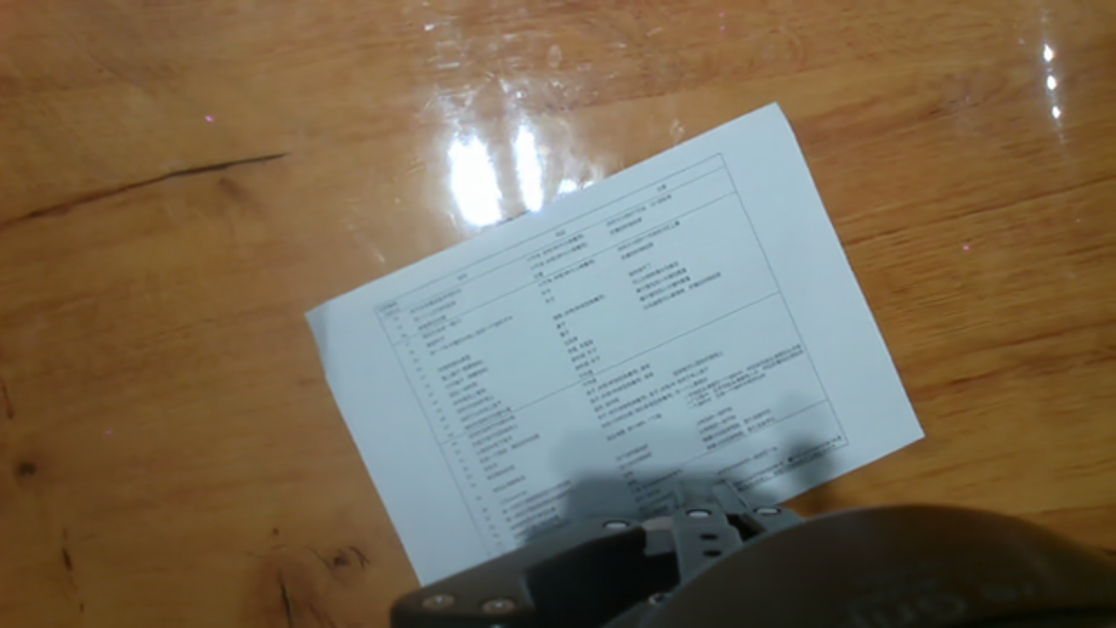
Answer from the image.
Question: need width of the paper @ (x=630, y=346)
Answer: Around 18.0 cm

Question: Depth reading at the paper @ (x=630, y=346)?
Answer: Around 45.3 cm

Question: how long is the thing, the paper @ (x=630, y=346)
Answer: Around 29.9 cm

